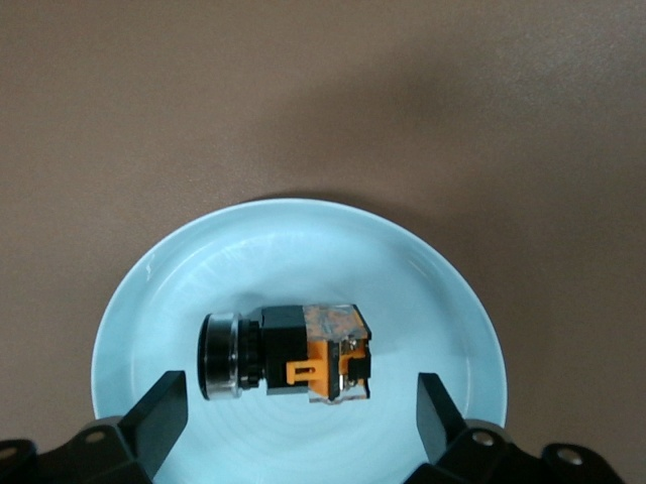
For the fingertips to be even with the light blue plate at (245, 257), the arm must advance 1.1 cm.
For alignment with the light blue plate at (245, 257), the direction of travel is left.
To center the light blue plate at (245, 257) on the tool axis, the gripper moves 2.5 cm to the left and 5.7 cm up.
